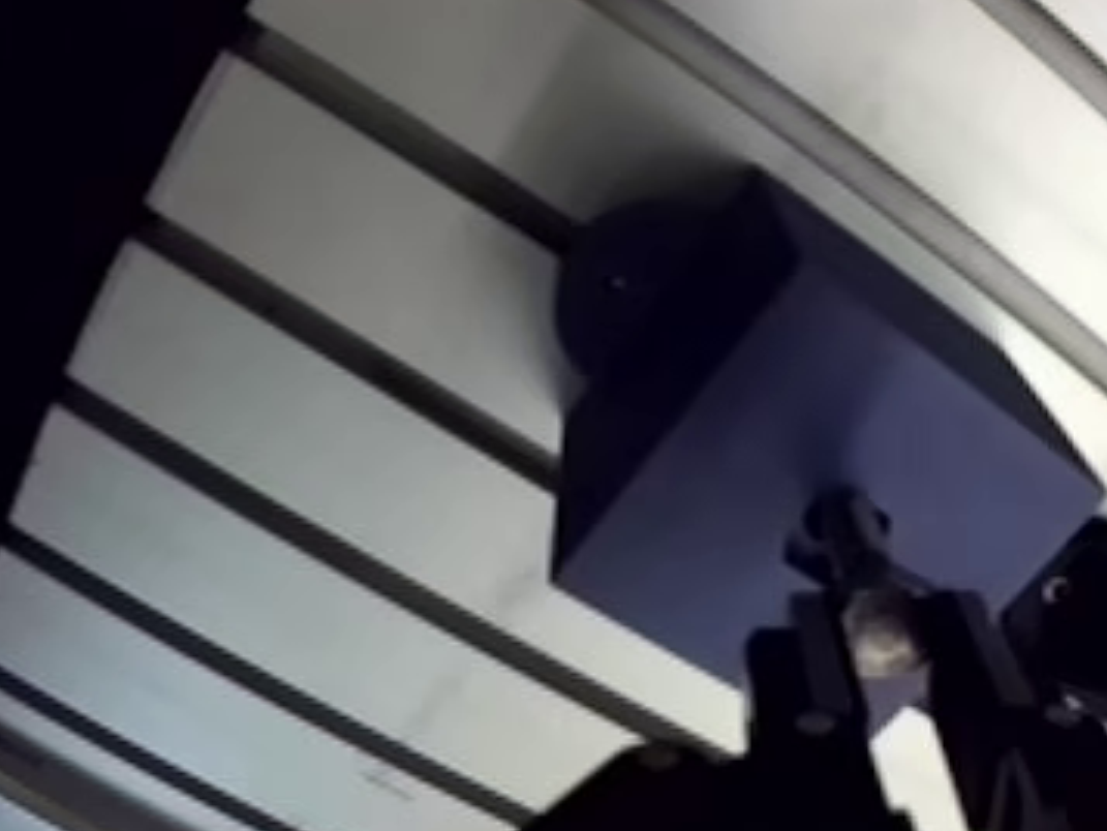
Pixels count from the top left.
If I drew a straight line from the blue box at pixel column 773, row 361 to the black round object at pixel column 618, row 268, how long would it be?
65 mm
